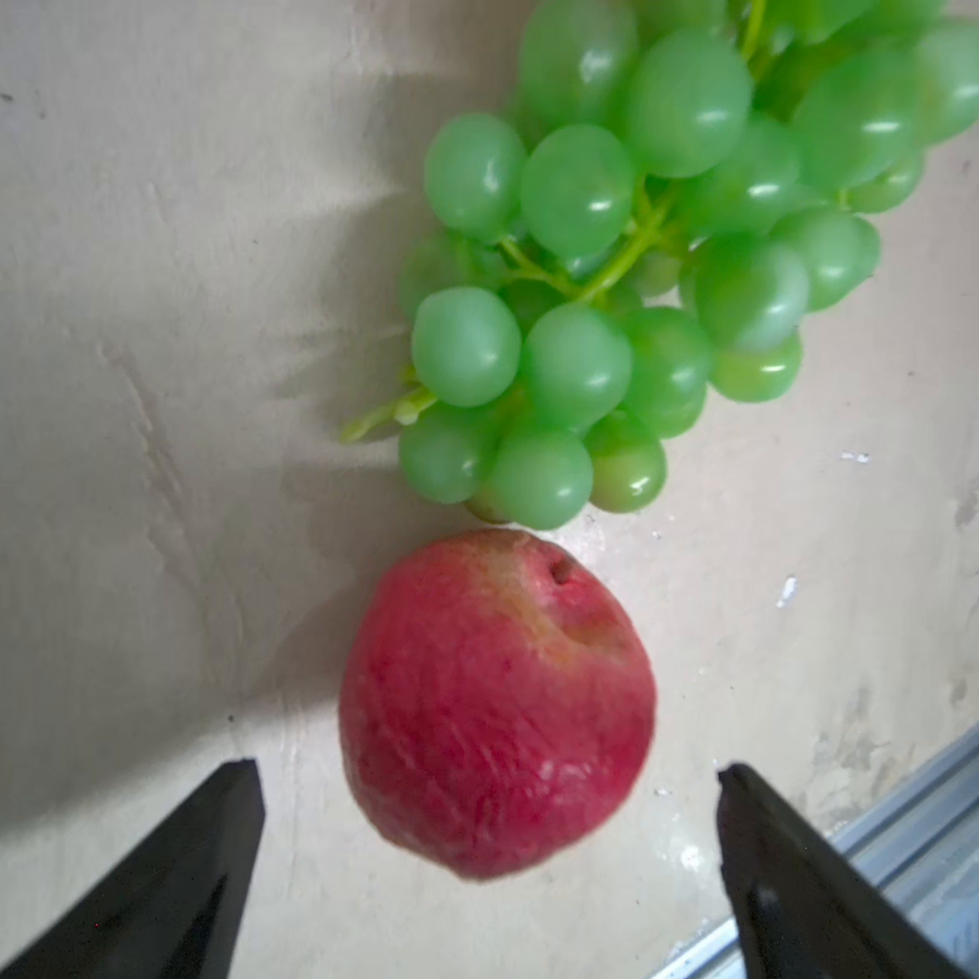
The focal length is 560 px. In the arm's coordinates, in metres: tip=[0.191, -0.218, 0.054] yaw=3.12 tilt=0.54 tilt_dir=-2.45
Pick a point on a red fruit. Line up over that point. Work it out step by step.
Red fruit: pixel (496, 698)
Spot straight below the gripper: (481, 801)
Error right in the image: about 0.000 m
Error up in the image: about 0.021 m
Image right, in the arm's axes = (cos(yaw), sin(yaw)) = (cos(3.12), sin(3.12)) = (-1.000, 0.022)
Image up, in the arm's axes = (-sin(yaw), cos(yaw)) = (-0.022, -1.000)
Move = error right * image right + error up * image up = 0.000 * (-1.000, 0.022) + 0.021 * (-0.022, -1.000) = (0.000, -0.021) m
New position = tip + move = (0.191, -0.218) + (0.000, -0.021) = (0.191, -0.239) m
Distance to move = sqrt(0.000^2 + (-0.021)^2) = 0.021 m
Lined up to begin with (within 0.02 m)? 0.021 >= 0.02, so no
